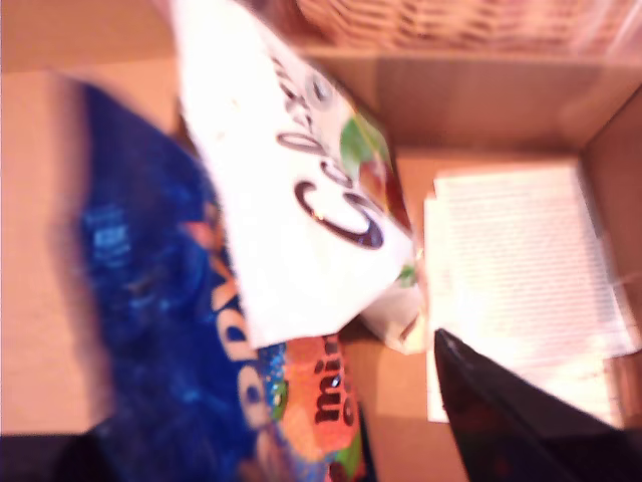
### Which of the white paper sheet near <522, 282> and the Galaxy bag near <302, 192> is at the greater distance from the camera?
white paper sheet

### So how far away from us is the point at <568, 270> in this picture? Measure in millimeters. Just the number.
226

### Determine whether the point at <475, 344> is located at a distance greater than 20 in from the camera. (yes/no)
no

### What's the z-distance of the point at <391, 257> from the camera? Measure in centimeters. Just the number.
14.1

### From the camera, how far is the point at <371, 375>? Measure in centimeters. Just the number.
20.8

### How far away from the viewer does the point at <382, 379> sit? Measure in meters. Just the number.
0.207

